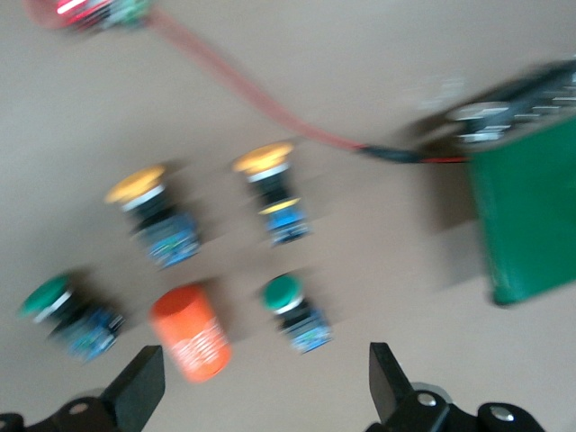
Prompt: Seen from the camera, in which direction would pushing the green cap at 284,288 sideways never bring it nearer to the orange cylinder at 184,323: left or right?
Response: right

Prompt: If the green cap at 284,288 is towed to the right on screen, is it being pulled toward the orange cylinder at 184,323?
Response: no

